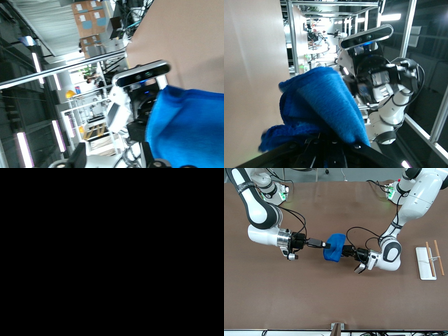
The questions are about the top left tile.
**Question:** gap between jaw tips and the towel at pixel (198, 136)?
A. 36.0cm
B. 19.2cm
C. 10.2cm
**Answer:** C.

